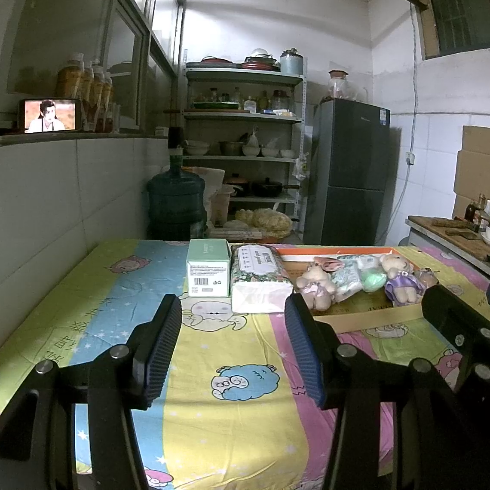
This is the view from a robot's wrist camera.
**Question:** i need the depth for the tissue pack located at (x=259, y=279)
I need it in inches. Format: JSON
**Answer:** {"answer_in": 13.9}

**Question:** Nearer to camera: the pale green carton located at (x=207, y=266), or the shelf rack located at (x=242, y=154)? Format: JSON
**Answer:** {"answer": "pale green carton"}

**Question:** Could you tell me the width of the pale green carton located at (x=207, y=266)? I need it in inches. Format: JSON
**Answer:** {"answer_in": 2.6}

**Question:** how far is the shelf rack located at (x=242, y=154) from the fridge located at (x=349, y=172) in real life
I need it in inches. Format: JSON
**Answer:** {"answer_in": 35.4}

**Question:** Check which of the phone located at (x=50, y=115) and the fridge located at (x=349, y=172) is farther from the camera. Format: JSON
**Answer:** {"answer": "fridge"}

